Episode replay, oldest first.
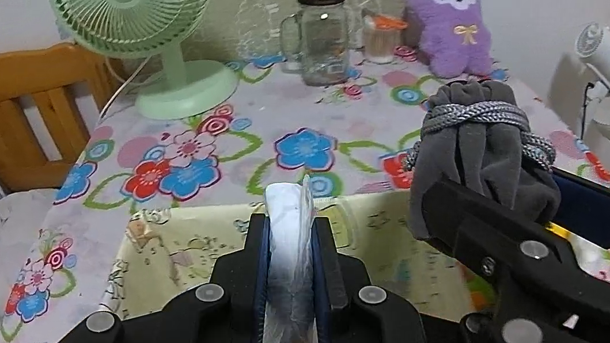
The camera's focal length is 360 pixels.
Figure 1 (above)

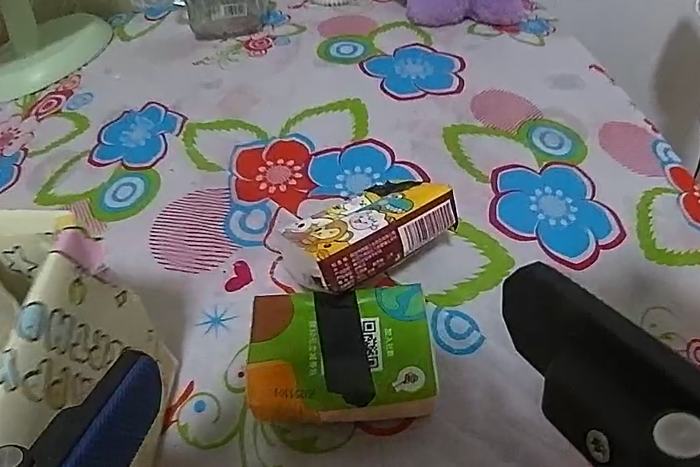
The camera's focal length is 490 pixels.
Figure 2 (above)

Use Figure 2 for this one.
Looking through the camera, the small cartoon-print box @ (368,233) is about 20 centimetres away.
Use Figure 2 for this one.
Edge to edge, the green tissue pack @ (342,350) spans 7 centimetres.
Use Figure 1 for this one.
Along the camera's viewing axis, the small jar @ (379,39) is 57 centimetres out.
